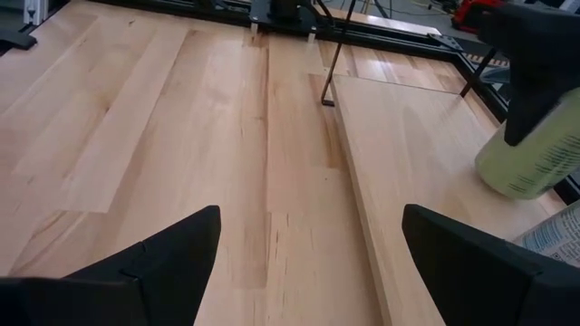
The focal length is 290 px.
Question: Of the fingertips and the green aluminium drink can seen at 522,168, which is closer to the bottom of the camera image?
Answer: the fingertips

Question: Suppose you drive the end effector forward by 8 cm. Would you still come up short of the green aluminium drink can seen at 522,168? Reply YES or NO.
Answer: YES

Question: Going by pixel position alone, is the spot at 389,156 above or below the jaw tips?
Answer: above

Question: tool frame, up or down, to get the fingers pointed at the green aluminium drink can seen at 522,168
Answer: down

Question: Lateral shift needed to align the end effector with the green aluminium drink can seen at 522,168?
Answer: right by 0.194 m

